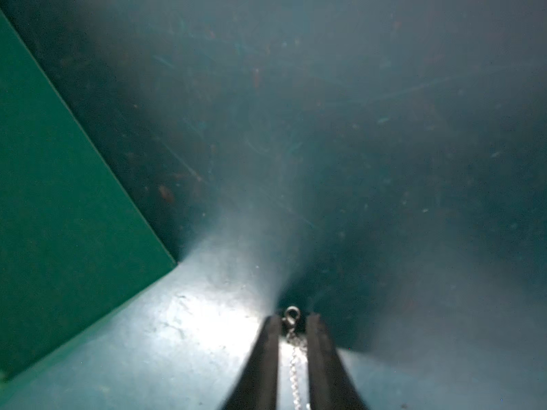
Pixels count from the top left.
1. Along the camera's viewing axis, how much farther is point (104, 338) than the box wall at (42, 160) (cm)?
2.6
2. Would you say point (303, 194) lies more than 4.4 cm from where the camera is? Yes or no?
Yes
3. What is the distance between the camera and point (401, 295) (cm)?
9.1
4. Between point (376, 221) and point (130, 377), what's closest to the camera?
point (376, 221)
